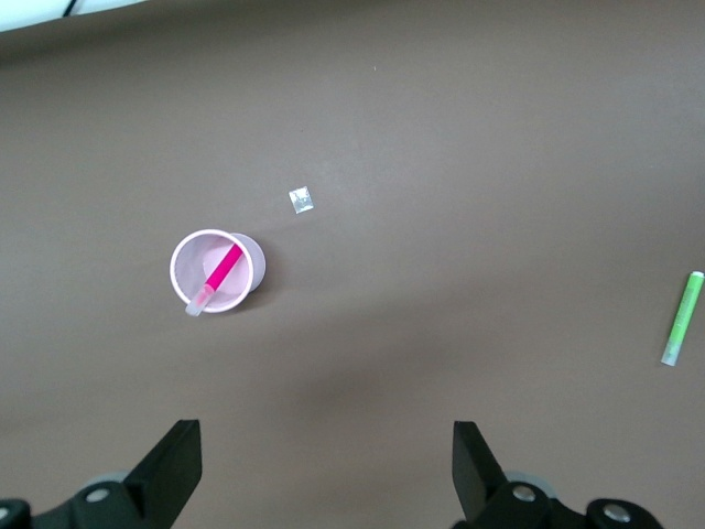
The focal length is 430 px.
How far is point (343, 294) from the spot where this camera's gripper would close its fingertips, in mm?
399

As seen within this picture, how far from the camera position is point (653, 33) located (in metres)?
0.54

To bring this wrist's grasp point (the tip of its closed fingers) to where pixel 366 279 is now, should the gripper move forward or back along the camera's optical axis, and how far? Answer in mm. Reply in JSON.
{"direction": "forward", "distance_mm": 397}

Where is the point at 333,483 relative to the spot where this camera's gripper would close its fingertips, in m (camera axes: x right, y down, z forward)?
(-0.021, 0.232, 0.421)

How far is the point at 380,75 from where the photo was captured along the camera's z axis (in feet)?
1.77

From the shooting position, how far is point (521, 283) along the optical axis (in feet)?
1.86

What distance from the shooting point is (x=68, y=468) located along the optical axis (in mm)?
575

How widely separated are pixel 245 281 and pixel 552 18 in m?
0.51

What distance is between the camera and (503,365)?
22.69 inches

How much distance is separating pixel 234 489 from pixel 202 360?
0.610 ft

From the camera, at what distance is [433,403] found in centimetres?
57.9

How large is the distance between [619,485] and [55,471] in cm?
78.0

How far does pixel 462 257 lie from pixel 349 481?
0.34 meters

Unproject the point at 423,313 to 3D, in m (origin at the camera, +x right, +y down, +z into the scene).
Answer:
(0.090, 0.059, 0.567)

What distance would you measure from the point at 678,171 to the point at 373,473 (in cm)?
57.4

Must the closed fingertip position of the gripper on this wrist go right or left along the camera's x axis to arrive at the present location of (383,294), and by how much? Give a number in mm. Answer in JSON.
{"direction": "right", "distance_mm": 47}

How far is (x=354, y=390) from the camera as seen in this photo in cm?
57.4

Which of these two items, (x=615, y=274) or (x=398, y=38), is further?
(x=615, y=274)

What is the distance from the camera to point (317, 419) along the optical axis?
57.6cm

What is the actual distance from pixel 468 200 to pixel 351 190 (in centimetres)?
15.2

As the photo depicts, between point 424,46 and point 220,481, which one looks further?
point 220,481

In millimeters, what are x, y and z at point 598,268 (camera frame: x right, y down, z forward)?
(325, -1, 568)

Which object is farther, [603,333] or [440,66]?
[603,333]

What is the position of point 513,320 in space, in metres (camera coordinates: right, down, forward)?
(0.212, 0.068, 0.571)

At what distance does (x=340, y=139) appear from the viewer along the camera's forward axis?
544 millimetres
